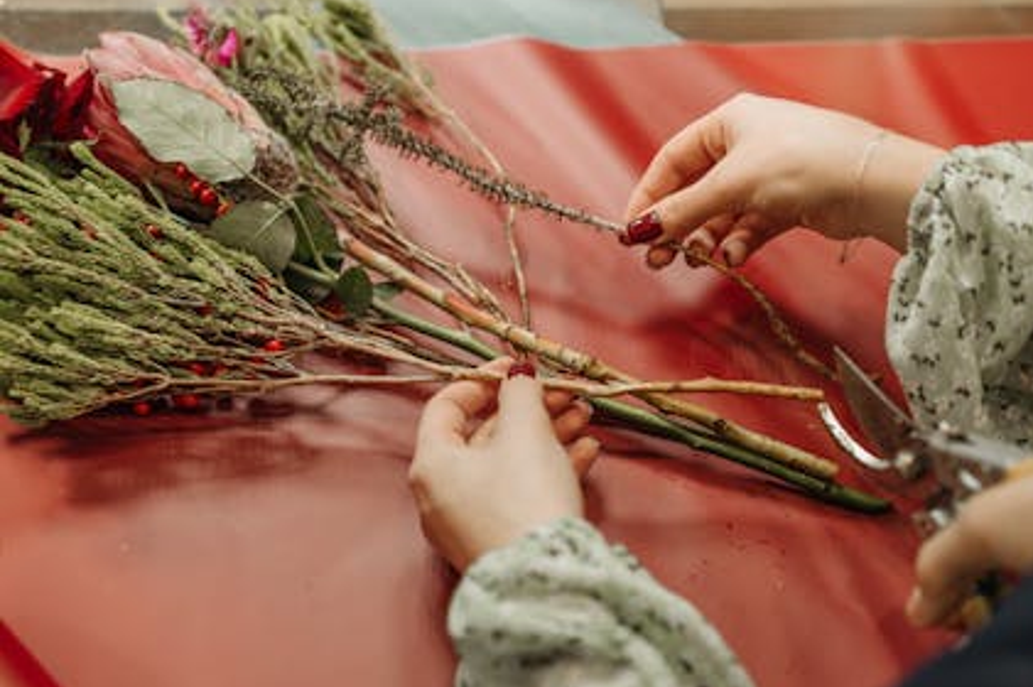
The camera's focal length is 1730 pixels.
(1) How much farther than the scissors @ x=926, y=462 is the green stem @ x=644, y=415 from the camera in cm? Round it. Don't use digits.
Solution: twelve centimetres
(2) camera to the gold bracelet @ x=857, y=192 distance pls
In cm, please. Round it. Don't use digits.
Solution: eighty-six centimetres
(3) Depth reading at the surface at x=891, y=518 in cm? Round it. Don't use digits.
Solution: eighty-six centimetres
